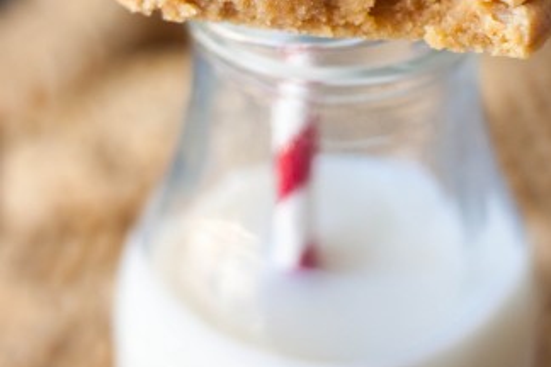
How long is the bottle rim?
4.0 centimetres
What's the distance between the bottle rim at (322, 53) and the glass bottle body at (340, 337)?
4.9 centimetres
